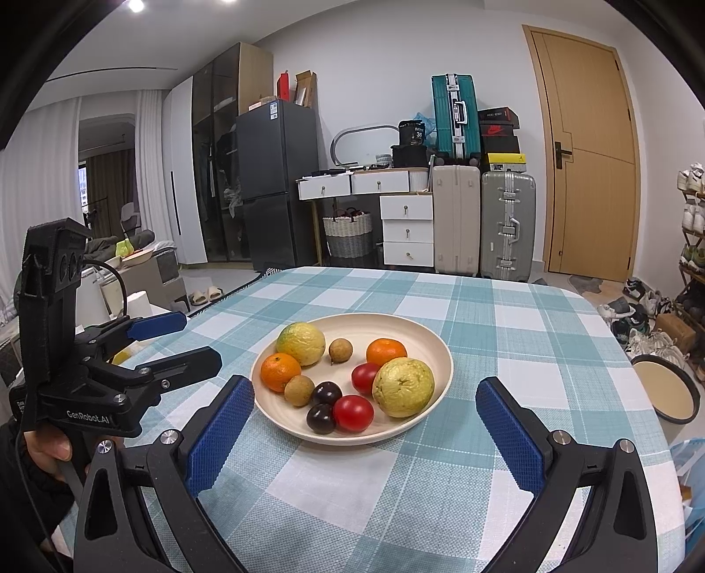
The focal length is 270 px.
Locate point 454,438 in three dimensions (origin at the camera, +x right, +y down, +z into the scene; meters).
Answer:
(0.074, 0.113, 0.196)

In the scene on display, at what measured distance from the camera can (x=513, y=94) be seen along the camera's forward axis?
1435 millimetres

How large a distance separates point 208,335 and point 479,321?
0.43 m

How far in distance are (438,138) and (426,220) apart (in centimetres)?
61.0

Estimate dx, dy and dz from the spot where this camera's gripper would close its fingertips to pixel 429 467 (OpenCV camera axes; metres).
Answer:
(0.048, 0.089, 0.045)

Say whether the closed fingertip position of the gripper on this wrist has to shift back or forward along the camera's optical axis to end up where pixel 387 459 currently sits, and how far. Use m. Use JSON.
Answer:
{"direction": "forward", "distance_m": 0.056}

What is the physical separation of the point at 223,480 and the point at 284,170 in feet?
6.77

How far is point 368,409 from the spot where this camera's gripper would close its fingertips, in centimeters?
9.0

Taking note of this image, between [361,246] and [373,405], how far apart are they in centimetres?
182.0

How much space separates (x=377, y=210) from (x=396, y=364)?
1.92 meters

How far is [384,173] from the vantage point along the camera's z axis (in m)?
1.64

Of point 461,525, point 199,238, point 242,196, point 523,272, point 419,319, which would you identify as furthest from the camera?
point 199,238

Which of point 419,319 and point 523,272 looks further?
point 523,272

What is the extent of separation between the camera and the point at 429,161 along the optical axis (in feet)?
5.28

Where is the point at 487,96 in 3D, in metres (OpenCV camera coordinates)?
(0.995, -1.681, 1.531)

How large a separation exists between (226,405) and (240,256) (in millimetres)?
2759

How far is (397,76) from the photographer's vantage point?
163.2cm

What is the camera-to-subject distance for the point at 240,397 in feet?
0.31

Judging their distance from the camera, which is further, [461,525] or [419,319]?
[419,319]

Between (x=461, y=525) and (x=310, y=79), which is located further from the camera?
(x=310, y=79)

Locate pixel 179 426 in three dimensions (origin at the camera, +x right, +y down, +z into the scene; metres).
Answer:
(-0.193, 0.127, 0.210)

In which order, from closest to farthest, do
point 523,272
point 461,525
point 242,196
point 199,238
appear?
point 461,525 < point 523,272 < point 242,196 < point 199,238

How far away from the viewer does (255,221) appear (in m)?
2.07

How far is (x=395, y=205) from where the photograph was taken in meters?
1.73

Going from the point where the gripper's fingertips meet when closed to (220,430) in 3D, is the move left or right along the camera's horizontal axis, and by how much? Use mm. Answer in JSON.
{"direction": "left", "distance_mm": 50}

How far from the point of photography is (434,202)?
1.63 metres

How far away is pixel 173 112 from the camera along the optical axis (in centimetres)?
203.4
